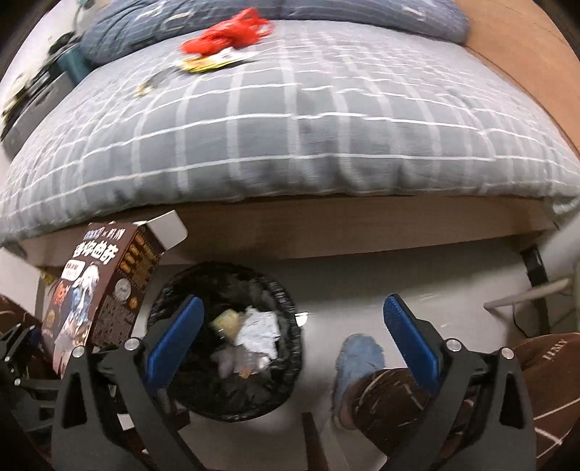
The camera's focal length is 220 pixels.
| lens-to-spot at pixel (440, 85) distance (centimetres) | 22.8 |
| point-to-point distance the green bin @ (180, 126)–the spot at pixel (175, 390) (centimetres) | No green bin visible. |
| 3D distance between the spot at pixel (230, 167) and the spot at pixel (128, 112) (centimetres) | 16.0 |
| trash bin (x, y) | (232, 344) |
